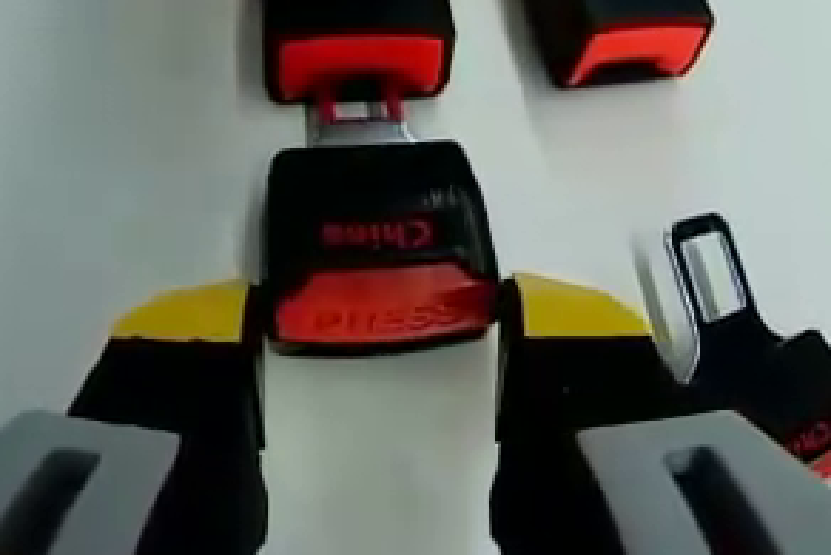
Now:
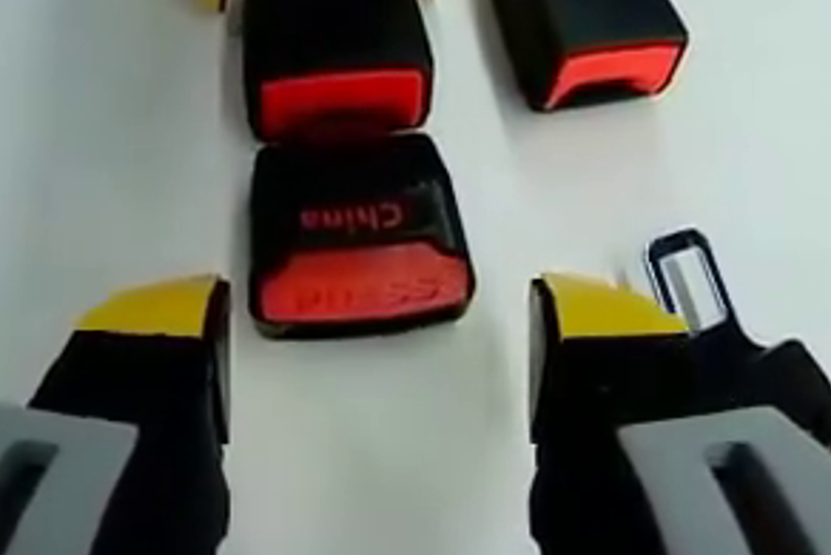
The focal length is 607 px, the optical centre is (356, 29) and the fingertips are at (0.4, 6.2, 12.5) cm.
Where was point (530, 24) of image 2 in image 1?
out of view
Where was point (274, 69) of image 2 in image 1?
[294, 30]
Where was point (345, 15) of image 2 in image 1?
out of view
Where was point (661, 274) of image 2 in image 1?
[682, 257]
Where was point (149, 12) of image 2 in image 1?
out of view
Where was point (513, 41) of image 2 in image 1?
[537, 15]
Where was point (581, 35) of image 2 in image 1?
[607, 12]
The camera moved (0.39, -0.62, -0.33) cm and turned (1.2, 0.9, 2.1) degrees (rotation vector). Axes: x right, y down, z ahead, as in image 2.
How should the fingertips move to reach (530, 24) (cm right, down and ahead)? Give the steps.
Match in image 1: out of view, so can't triangulate
Depth by eye ≈ 17.3 cm
Right of the camera ≈ 5.1 cm
Down from the camera ≈ -0.2 cm
Offset = (right, down, depth) - fingertips = (5.1, -0.2, 17.3) - (0.4, 6.2, 12.5) = (4.7, -6.4, 4.8) cm
Would closing now pinch that exact spot? no
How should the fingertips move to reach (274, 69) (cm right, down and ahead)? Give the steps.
Match in image 1: (294, 30)
Lens distortion: small
Corrected for the turn = (294, 30) rotated by (-1.2, -0.9, -2.1) degrees = (285, 45)
Disparity in y = 45 - 69 = -24 px
Pixels from centre = 45 - 29 = 16 px
Depth = (focal length · move down - pixels from centre · move ahead) / disparity = (607 · (-0.62) - 16 · (-0.33)) / (-24) = (-376.34 - (-5.28)) / (-24) = -371.06 / (-24) = 15.5 cm
Right of the camera = (x - centre x) · depth / focal length = (274 - 356) · 15.5 / 607 = -2.1 cm
Down from the camera = (y - centre y) · depth / focal length = (69 - 29) · 15.5 / 607 = 1.0 cm
Offset = (right, down, depth) - fingertips = (-2.1, 1.0, 15.5) - (0.4, 6.2, 12.5) = (-2.5, -5.2, 3.0) cm
Would closing now pinch that exact spot? no
